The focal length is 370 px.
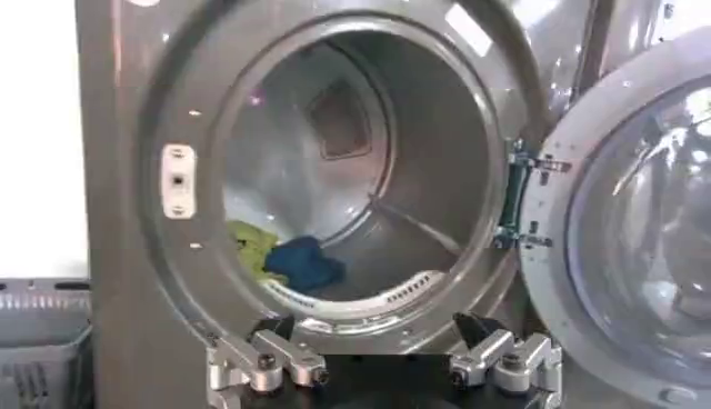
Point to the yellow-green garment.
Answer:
(253,245)

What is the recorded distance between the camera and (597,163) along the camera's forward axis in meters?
0.18
